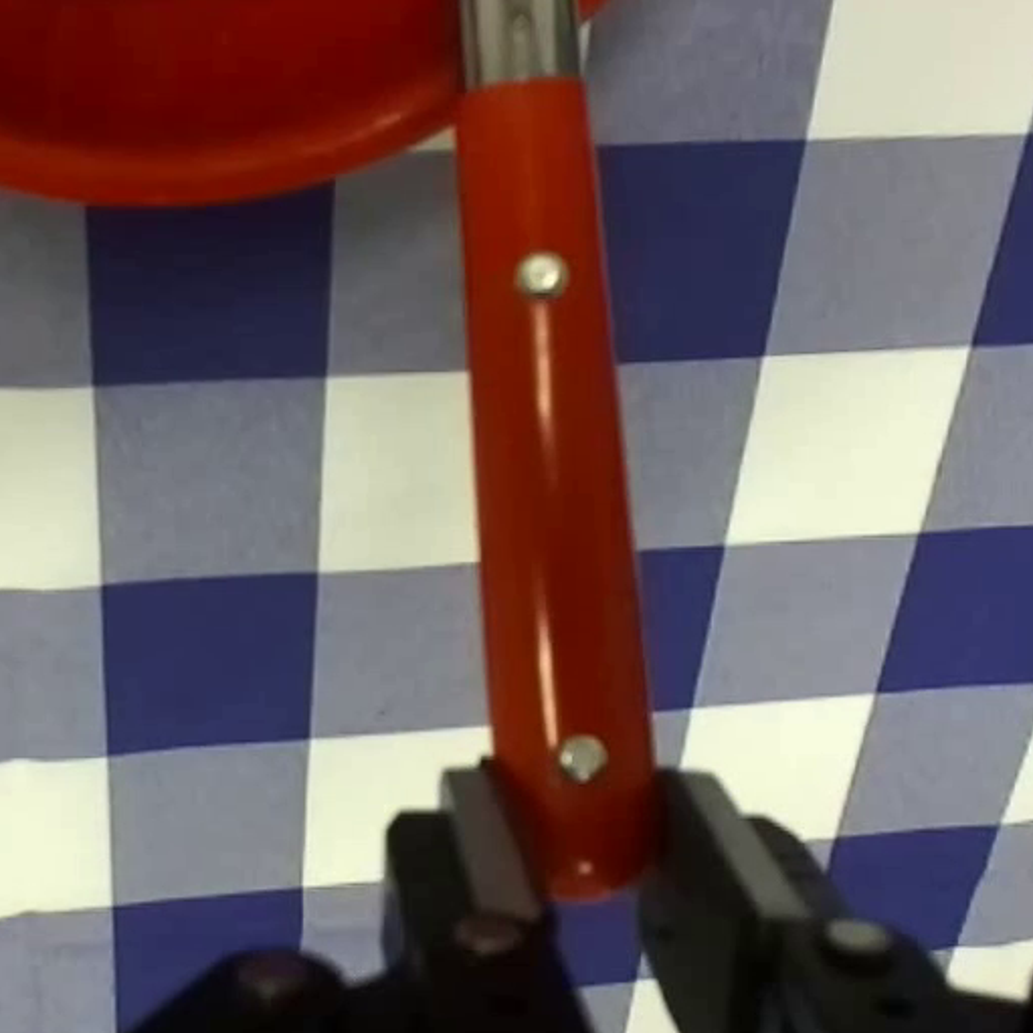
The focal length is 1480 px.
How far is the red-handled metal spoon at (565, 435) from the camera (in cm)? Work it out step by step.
Physical span ≈ 1.6 cm
Opposite edges: (474, 444), (621, 430)
Span in the image = √((621 - 474)² + (444 - 430)²) = 148 px
Depth = focal length × physical span / span in the image = 1480 × 1.6 / 148 = 16.0 cm
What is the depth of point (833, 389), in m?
0.295
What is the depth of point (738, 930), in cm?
13.4
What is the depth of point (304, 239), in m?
0.263
